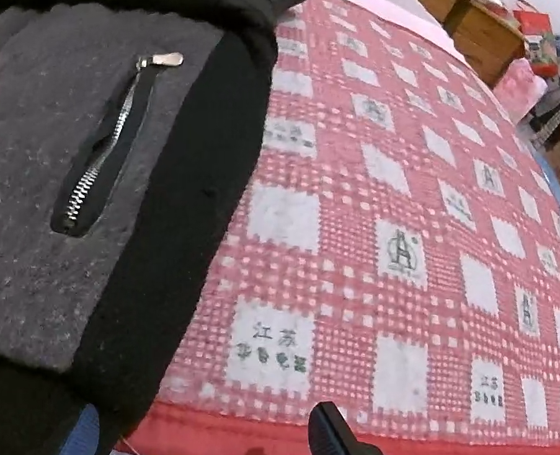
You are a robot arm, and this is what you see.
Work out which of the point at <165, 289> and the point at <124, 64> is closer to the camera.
point at <165, 289>
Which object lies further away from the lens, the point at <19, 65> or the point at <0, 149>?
point at <19, 65>
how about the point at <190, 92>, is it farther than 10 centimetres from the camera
Yes.
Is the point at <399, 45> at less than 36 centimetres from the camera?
No.
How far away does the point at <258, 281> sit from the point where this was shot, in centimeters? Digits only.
18.4
